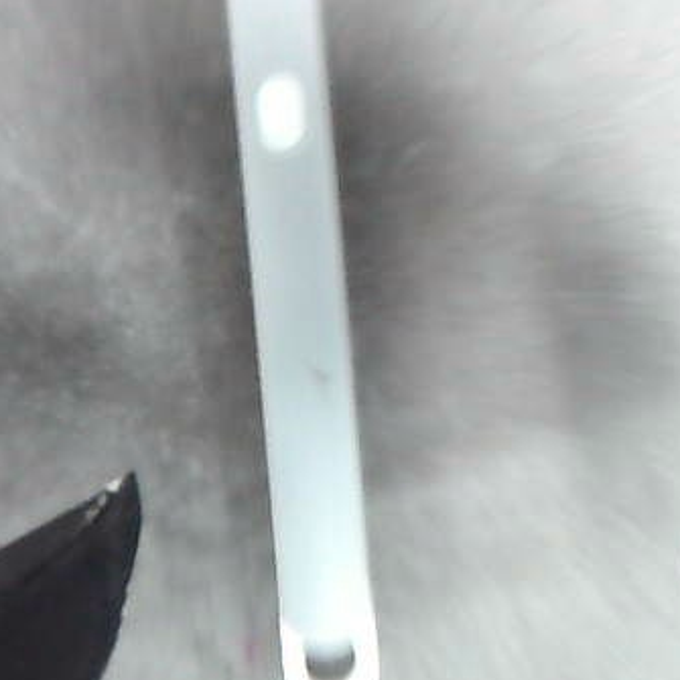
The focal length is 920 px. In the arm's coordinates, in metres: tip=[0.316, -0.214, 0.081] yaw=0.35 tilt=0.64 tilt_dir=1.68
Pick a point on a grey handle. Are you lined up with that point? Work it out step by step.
Grey handle: at (303, 342)
Going straight down, the gripper lands at: (372, 527)
Gap right in the picture ≈ -0.017 m
Gap up in the picture ≈ 0.037 m
Picture right, in the arm's axes = (cos(yaw), sin(yaw)) = (cos(0.35), sin(0.35)) = (0.939, 0.343)
Picture up, in the arm's axes = (-sin(yaw), cos(yaw)) = (-0.343, 0.939)
Move = gap right × picture right + gap up × picture up = -0.017 × (0.939, 0.343) + 0.037 × (-0.343, 0.939) = (-0.029, 0.029) m
Target = tip + move = (0.316, -0.214) + (-0.029, 0.029) = (0.287, -0.185) m
Length of the move = √((-0.029)² + 0.029²) = 0.041 m
Lined up (within 0.02 m)? 0.041 ≥ 0.02, so no
